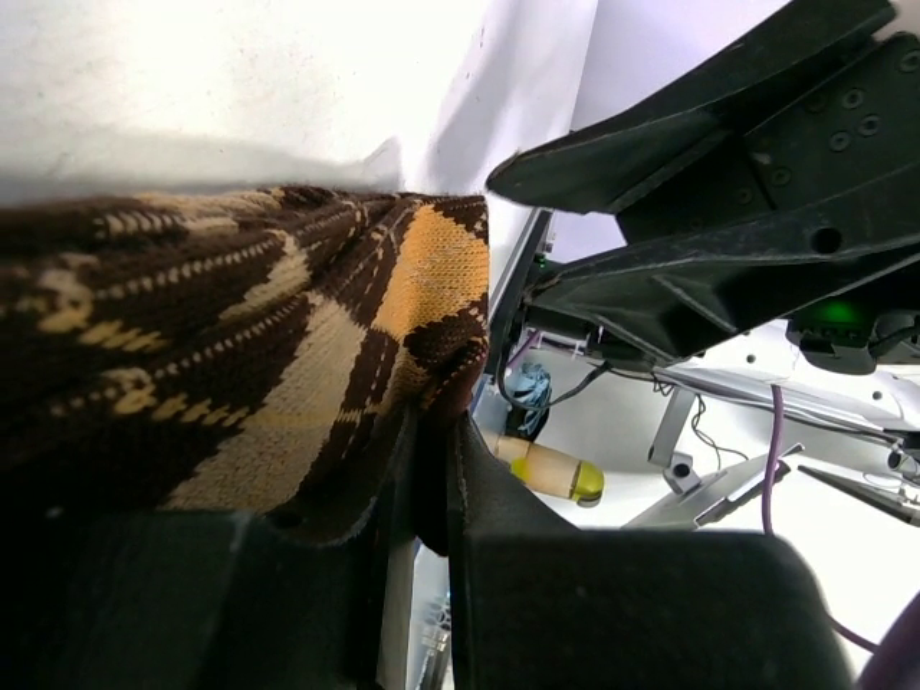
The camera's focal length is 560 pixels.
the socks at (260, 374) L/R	left
